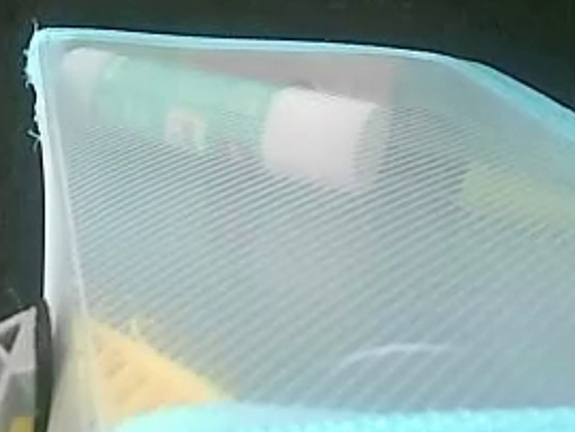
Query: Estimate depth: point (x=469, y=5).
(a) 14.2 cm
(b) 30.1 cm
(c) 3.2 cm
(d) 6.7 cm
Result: (b)
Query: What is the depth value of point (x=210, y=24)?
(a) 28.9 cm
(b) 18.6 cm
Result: (a)
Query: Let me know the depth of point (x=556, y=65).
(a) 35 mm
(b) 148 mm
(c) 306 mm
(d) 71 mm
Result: (c)
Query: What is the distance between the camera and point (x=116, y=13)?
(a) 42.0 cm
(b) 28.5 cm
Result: (b)
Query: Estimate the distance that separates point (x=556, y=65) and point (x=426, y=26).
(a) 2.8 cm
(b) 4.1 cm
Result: (b)
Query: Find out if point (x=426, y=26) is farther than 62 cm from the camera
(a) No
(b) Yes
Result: (a)
